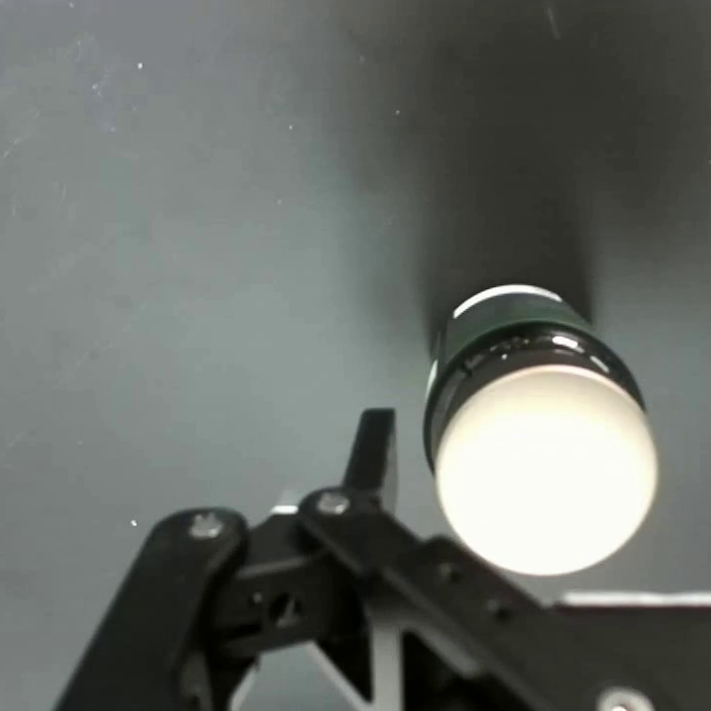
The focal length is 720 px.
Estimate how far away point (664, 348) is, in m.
0.285
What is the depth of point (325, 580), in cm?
11.1
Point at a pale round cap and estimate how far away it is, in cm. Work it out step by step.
Location: (546, 462)
Edge pixels: (440, 503), (652, 438)
Span in pixels = sqrt((652 - 440)^2 + (503 - 438)^2) = 222 px
True span ≈ 5.3 cm
Distance = focal length * true span / span in pixels = 720 * 5.3 / 222 = 17.2 cm
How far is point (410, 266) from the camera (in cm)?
27.6
